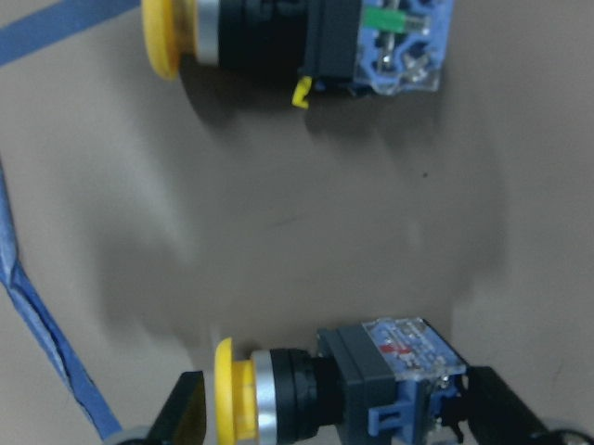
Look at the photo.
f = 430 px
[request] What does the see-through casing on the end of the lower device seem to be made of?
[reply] It seems to be made of clear plastic.
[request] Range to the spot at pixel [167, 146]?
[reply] 143 millimetres
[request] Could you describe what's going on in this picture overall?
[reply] Two similar push-button-like devices with yellow ends, black bodies and clear casings are on or just above a plain grey surface. The lower one sits between dark gripper fingers at the bottom edge, while the other is partly cut off at the top. Blue strips run along the left side of the surface.
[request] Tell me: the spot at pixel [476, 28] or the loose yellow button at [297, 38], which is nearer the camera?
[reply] the loose yellow button at [297, 38]
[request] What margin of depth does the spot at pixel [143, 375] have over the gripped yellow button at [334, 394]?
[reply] 33 millimetres
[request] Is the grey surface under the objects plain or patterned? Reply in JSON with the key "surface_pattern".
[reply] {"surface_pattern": "plain"}
